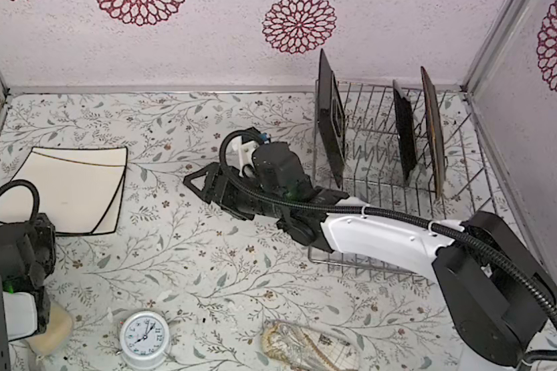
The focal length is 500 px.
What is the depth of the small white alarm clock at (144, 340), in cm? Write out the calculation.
Endpoints: (124, 359), (163, 320)
True size ≈ 8.6 cm
Size in the image = √((163 - 124)² + (359 - 320)²) = 55 px
Distance from the camera = focal length × true size / size in the image = 500 × 8.6 / 55 = 78.2 cm
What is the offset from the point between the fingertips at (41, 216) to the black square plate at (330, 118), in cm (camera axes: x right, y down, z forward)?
54.2, -18.5, -1.6
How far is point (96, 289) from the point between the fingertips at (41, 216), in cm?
17.2
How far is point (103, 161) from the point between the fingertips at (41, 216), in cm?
19.0
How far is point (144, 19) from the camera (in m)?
1.128
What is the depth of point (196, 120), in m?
1.176
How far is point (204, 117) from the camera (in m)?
1.185
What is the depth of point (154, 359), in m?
0.807
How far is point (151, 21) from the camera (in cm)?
113.2
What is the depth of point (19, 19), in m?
1.107
